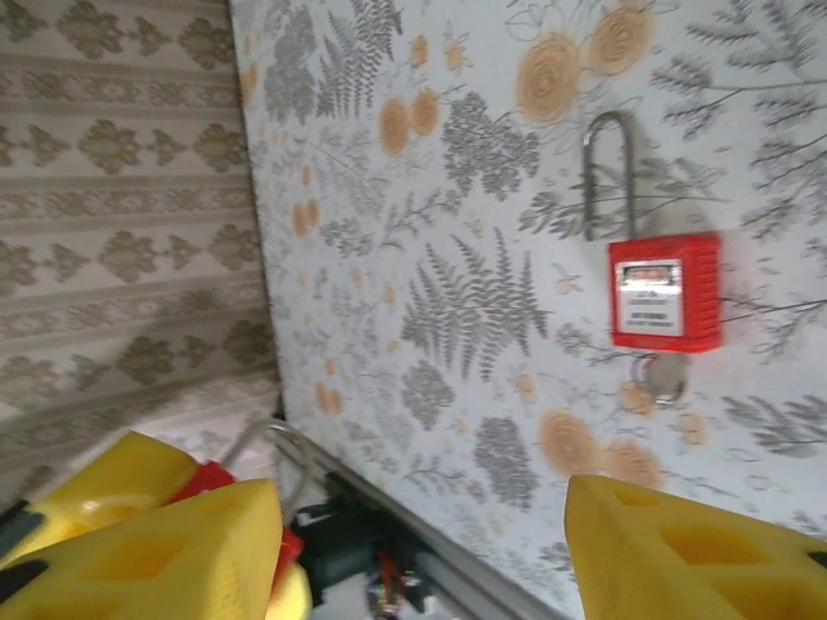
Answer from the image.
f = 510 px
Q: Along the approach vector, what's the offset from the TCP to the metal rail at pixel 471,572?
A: 19.3 cm
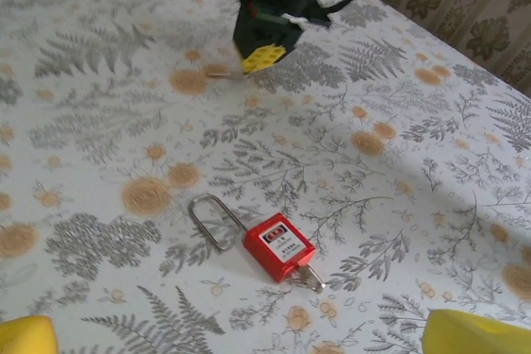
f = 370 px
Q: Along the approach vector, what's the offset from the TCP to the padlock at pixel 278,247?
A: 17.5 cm
